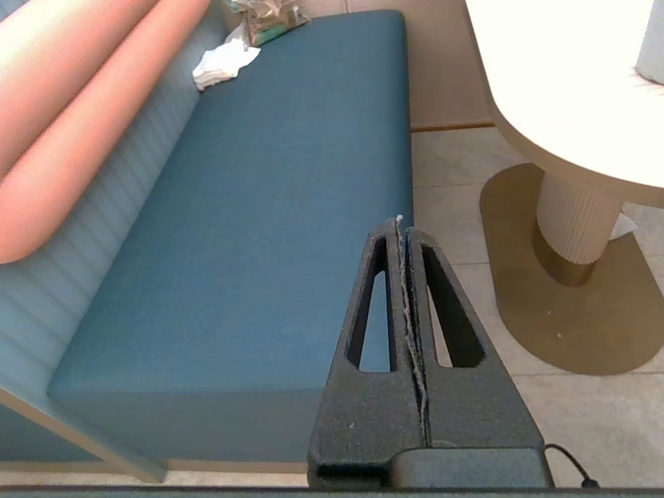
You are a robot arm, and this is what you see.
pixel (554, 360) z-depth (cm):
98.0
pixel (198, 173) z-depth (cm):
89.9
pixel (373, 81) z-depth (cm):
102.2
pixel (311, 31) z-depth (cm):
127.9
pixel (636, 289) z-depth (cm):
105.0
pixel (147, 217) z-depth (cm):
83.1
